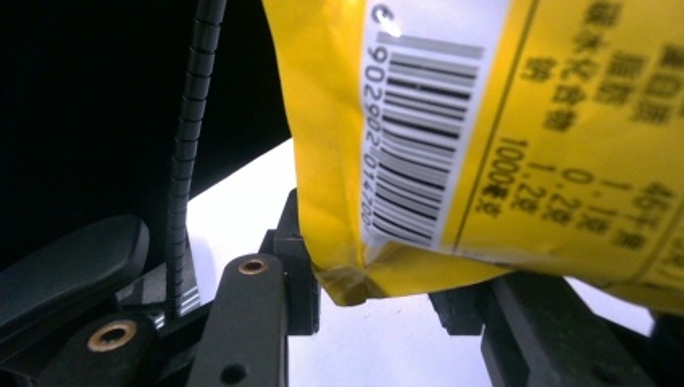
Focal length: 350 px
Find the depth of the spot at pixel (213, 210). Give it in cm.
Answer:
The z-distance from the camera to the spot at pixel (213, 210) is 38.2 centimeters.
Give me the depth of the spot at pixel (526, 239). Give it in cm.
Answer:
Along the camera's viewing axis, the spot at pixel (526, 239) is 6.6 centimeters out.
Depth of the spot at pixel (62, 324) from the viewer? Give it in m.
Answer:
The distance from the camera to the spot at pixel (62, 324) is 0.259 meters.
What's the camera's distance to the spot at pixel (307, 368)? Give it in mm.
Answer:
In camera coordinates, the spot at pixel (307, 368) has a depth of 220 millimeters.
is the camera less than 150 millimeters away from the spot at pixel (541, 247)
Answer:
yes
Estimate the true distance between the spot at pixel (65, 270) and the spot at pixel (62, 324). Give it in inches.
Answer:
A straight line from the spot at pixel (65, 270) to the spot at pixel (62, 324) would be 1.6 inches long.
